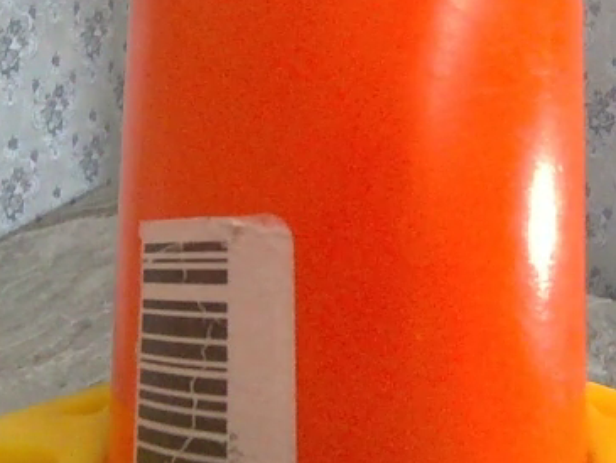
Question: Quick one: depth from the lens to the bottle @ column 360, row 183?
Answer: Maybe 0.054 m.

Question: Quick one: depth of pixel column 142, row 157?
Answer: Maybe 0.063 m.

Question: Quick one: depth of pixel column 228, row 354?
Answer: Maybe 0.056 m.

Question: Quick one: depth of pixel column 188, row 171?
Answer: Maybe 0.059 m.

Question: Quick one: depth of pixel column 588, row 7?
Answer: Maybe 0.587 m.

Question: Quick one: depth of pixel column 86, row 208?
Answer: Maybe 0.665 m.

